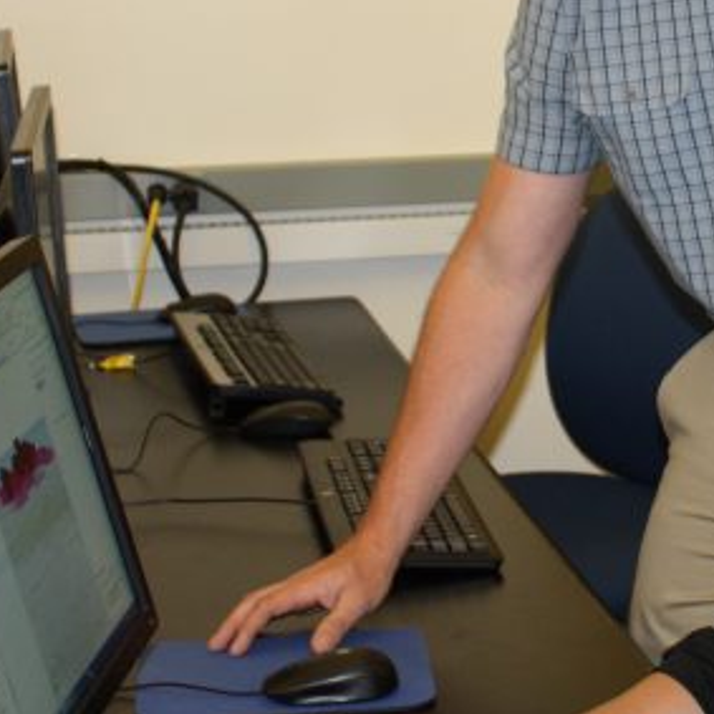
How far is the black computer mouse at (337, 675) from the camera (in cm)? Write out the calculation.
Opposite edges: (262, 684), (398, 676)
Physical span ~ 10.9 cm
Span in the image = sqrt((398 - 262)**2 + (684 - 676)**2) = 136 px
Focal length ~ 1850 px
Distance from the camera = focal length * physical span / span in the image = 1850 * 10.9 / 136 = 148.3 cm
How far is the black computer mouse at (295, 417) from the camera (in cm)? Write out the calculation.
Opposite edges: (240, 420), (339, 420)
Physical span ~ 11.9 cm
Span in the image = 339 - 240 = 99 px
Distance from the camera = focal length * physical span / span in the image = 1850 * 11.9 / 99 = 222.4 cm
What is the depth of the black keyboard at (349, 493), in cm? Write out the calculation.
Opposite edges: (302, 479), (501, 553)
Physical span ~ 21.9 cm
Span in the image = sqrt((501 - 302)**2 + (553 - 479)**2) = 212 px
Distance from the camera = focal length * physical span / span in the image = 1850 * 21.9 / 212 = 191.1 cm
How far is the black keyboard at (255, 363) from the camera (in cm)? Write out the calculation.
Opposite edges: (171, 311), (340, 414)
Physical span ~ 26.0 cm
Span in the image = sqrt((340 - 171)**2 + (414 - 311)**2) = 198 px
Distance from the camera = focal length * physical span / span in the image = 1850 * 26.0 / 198 = 242.9 cm
